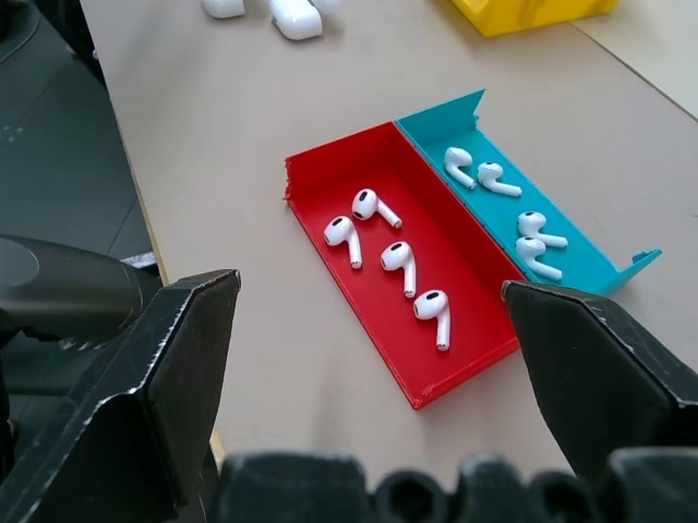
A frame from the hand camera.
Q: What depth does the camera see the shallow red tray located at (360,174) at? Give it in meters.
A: Roughly 0.278 m.
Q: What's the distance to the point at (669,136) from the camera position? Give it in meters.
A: Roughly 0.310 m.
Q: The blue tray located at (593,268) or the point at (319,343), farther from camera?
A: The blue tray located at (593,268).
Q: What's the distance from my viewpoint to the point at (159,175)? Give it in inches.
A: Roughly 10.6 in.
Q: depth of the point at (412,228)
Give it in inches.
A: Roughly 10.2 in.
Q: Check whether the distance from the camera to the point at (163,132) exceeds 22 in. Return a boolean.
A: False
